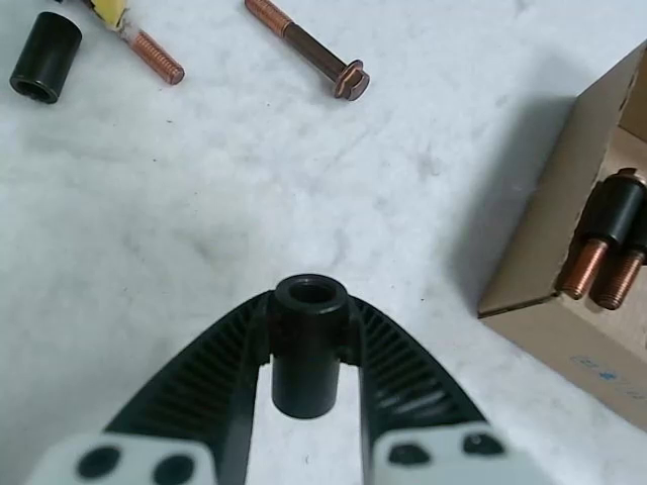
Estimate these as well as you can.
[INFO] camera-nearest of the spot at pixel [354, 194] and the spot at pixel [569, 311]: spot at pixel [569, 311]
[INFO] depth to the spot at pixel [189, 381] (inches): 3.7
[INFO] Distance (the spot at pixel [317, 85], the spot at pixel [569, 311]) (inches): 5.7
[INFO] the spot at pixel [523, 144] depth (inches): 8.9
[INFO] Euclidean distance the spot at pixel [250, 215] to the spot at pixel [189, 381] (inches): 4.1
[INFO] the spot at pixel [354, 194] to the spot at pixel [215, 38] dist (inches): 3.9
